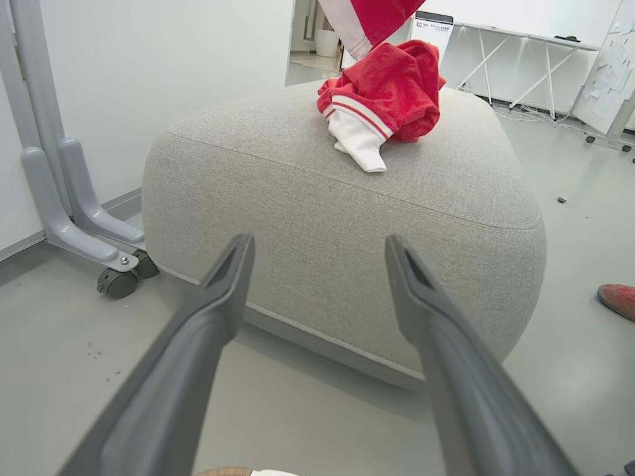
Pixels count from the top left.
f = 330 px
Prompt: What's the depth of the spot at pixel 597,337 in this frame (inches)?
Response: 27.4in

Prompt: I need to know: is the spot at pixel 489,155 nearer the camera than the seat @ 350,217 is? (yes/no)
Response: No

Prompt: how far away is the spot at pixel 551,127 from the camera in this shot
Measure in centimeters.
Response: 270.1cm

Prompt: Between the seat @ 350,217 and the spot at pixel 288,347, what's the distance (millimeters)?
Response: 297mm

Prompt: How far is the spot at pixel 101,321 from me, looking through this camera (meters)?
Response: 0.539m

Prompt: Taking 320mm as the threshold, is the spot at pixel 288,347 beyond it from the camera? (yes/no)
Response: Yes

